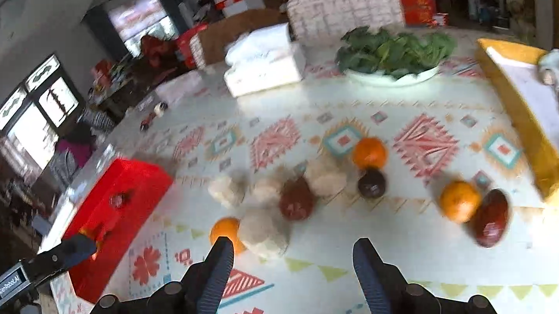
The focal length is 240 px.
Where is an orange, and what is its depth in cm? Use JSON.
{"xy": [369, 152], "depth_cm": 20.1}
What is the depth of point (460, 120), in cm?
21.9
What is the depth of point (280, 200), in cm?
20.2
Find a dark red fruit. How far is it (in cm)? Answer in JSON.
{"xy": [296, 200], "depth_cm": 19.2}
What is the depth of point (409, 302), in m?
0.067
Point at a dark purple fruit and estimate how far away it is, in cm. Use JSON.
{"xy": [371, 183], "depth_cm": 18.6}
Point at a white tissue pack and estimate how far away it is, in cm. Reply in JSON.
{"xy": [263, 60], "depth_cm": 38.0}
